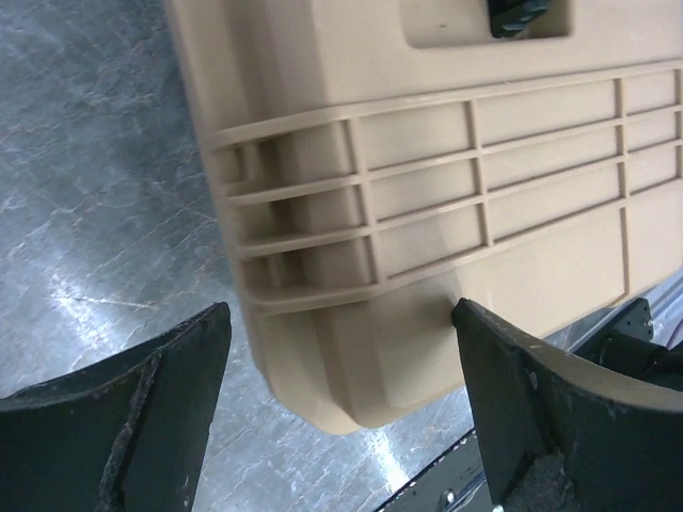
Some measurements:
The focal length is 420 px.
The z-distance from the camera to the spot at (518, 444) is 9.6 centimetres.
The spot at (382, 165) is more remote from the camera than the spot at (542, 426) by 4.4 centimetres.
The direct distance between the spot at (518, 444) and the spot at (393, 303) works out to 5.6 centimetres.
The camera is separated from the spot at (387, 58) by 12.5 centimetres.
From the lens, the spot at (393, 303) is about 13.8 centimetres away.
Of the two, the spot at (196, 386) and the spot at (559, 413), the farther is the spot at (196, 386).
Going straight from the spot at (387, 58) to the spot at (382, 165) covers 3.2 centimetres.
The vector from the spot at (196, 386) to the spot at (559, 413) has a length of 9.0 centimetres.
